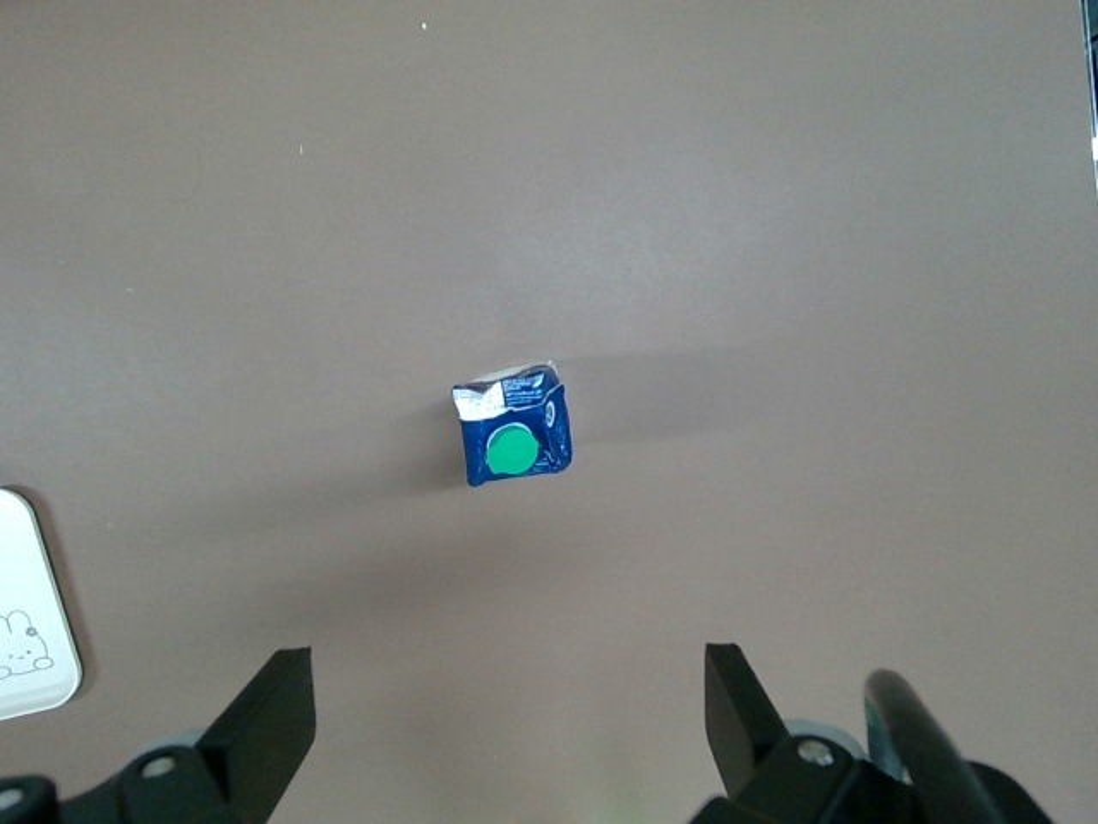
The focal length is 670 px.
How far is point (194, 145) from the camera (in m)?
0.59
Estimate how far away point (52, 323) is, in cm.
60.6
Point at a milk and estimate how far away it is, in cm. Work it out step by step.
Position in the image: (513, 433)
Edges: (461, 431), (567, 414)
Size in pixels = √((567 - 461)² + (431 - 414)²) = 107 px
Real size ≈ 7.5 cm
Depth = focal length · real size / size in pixels = 670 · 7.5 / 107 = 47.0 cm
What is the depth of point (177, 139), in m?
0.59
